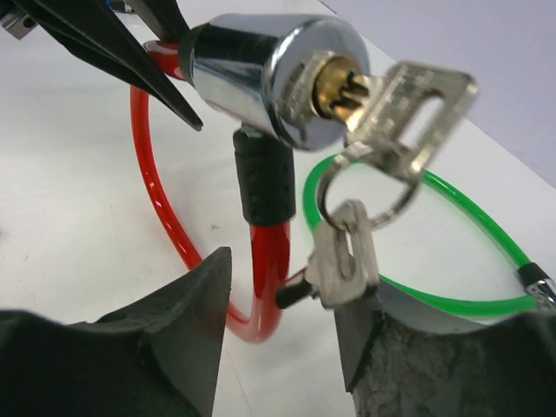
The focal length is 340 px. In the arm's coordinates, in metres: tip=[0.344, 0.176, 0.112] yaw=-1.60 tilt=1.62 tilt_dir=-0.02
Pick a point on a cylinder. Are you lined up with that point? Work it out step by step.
Cylinder: pixel (240, 58)
Going straight down, the gripper lands at: (247, 347)
Offset right in the picture: about -0.026 m
Offset up in the picture: about -0.016 m (measured in the arm's xy plane; from this camera angle, the point appears above the landing spot)
Picture right, in the arm's axes = (cos(yaw), sin(yaw)) = (cos(-1.60), sin(-1.60)) = (-0.029, -1.000)
Picture up, in the arm's axes = (-sin(yaw), cos(yaw)) = (1.000, -0.029)
Move = offset right * picture right + offset up * picture up = -0.026 * (-0.029, -1.000) + (-0.016) * (1.000, -0.029) = (-0.015, 0.026) m
New position = tip + move = (0.344, 0.176) + (-0.015, 0.026) = (0.329, 0.202) m
Length of the move = sqrt((-0.015)^2 + 0.026^2) = 0.030 m
Lined up (within 0.02 m)? 0.030 >= 0.02, so no
